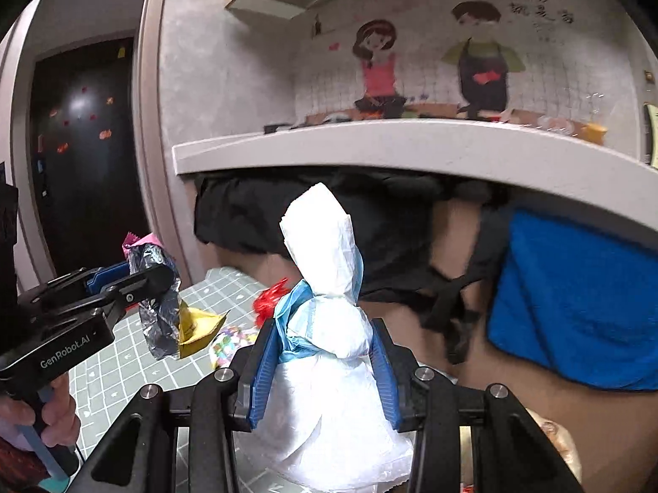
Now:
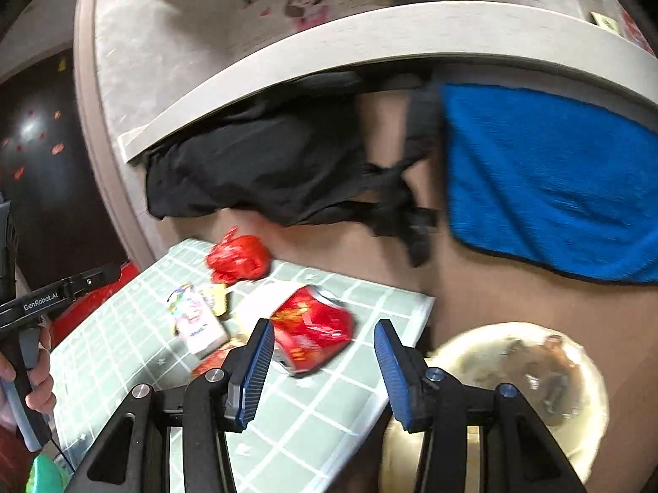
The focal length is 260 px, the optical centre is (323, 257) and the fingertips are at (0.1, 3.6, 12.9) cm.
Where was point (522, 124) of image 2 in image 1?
[569, 258]
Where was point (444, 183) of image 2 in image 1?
[491, 296]
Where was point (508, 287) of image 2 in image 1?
[520, 381]
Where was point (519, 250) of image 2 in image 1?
[536, 357]
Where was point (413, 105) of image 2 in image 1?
[484, 227]
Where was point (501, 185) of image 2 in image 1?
[536, 307]
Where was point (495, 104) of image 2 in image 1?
[551, 238]
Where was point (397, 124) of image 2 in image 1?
[465, 235]
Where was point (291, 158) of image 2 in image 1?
[361, 237]
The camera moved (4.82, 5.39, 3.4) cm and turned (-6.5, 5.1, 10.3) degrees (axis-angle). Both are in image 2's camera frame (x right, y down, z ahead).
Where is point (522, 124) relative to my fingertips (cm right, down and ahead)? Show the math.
Match in image 1: (569, 258)
Lens distortion: too large to triangulate
Depth ≈ 14.9 cm
Right of the camera ≈ 17.0 cm
Down from the camera ≈ -11.3 cm
From the fingertips = (right, down, depth) − fingertips = (17.0, -11.3, 14.9) − (0.1, 3.6, 12.9) = (16.9, -14.9, 2.0) cm
Would the fingertips close on that exact spot? no
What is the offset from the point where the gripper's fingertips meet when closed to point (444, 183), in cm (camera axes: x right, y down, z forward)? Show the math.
Match in image 1: (491, 296)
Lens distortion: too large to triangulate
Depth ≈ 22.4 cm
Right of the camera ≈ 11.8 cm
Down from the camera ≈ -7.1 cm
From the fingertips = (right, down, depth) − fingertips = (11.8, -7.1, 22.4) − (0.1, 3.6, 12.9) = (11.7, -10.7, 9.5) cm
Would the fingertips close on that exact spot? no
